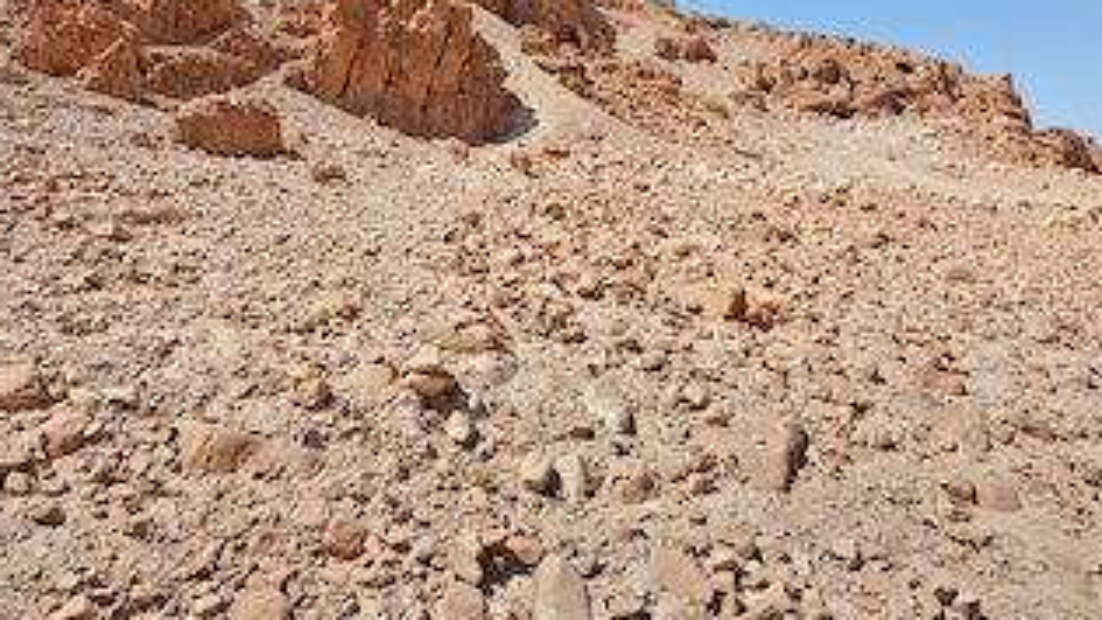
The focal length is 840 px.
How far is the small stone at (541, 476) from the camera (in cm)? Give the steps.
Edge pixels: (538, 450), (538, 494)
Real span ≈ 21.5 cm
Span in pixels = 494 - 450 = 44 px
Depth = focal length × real span / span in pixels = 840 × 21.5 / 44 = 410.5 cm
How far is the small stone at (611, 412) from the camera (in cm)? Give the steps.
Edge pixels: (582, 392), (635, 428)
Real span ≈ 36.2 cm
Span in pixels = √((635 - 582)² + (428 - 392)²) = 64 px
Depth = focal length × real span / span in pixels = 840 × 36.2 / 64 = 475.1 cm
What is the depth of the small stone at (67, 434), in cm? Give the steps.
Edge pixels: (41, 449), (93, 416)
Real span ≈ 28.4 cm
Span in pixels = √((93 - 41)² + (449 - 416)²) = 62 px
Depth = focal length × real span / span in pixels = 840 × 28.4 / 62 = 384.8 cm
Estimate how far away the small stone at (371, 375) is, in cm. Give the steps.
Edge pixels: (348, 375), (394, 375)
Real span ≈ 26.1 cm
Span in pixels = 394 - 348 = 46 px
Depth = focal length × real span / span in pixels = 840 × 26.1 / 46 = 476.6 cm
